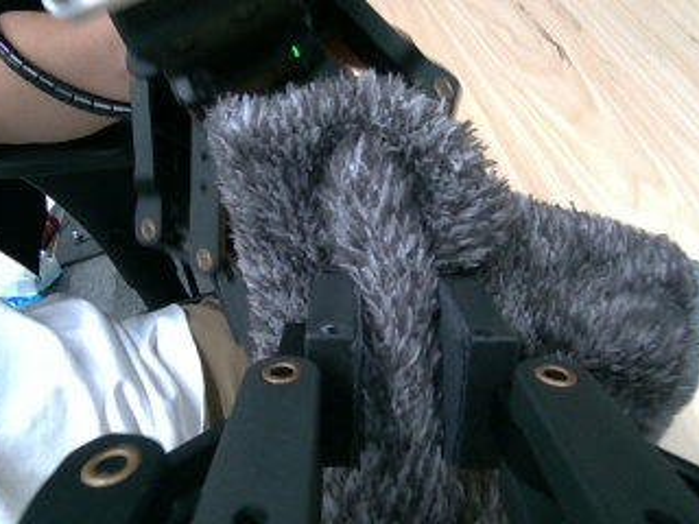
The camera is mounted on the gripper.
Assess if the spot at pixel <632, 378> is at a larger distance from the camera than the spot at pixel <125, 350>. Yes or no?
no
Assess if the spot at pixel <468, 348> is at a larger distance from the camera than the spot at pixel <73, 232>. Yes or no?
no
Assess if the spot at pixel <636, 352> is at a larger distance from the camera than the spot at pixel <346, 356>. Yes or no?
yes
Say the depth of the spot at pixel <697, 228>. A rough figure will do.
10 inches
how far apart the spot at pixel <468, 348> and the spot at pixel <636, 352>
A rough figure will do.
2 inches
